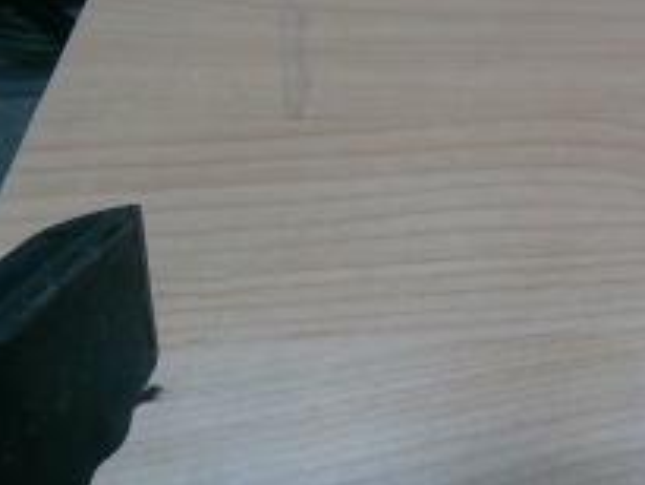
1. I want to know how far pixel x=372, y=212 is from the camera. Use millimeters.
The camera is 186mm from pixel x=372, y=212.
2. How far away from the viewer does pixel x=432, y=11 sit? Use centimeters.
About 27.1cm from the camera.
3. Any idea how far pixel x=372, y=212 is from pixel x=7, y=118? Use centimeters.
Close to 123.4cm.
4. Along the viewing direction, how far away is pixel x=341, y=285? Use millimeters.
Looks like 168mm.
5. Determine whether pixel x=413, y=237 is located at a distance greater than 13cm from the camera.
yes
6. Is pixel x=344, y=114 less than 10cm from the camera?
no
